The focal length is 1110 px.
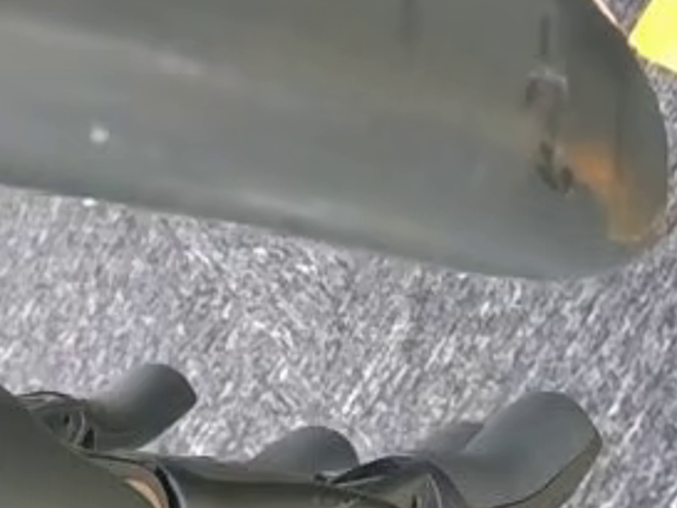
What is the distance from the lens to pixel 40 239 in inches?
54.47

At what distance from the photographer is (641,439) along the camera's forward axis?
80.1 centimetres

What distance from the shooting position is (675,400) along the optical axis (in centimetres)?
78.8

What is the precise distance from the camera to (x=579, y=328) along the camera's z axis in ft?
2.784

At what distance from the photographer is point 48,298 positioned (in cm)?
134.8

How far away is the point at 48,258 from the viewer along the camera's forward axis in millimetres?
1364

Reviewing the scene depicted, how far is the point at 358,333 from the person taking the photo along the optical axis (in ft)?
3.280
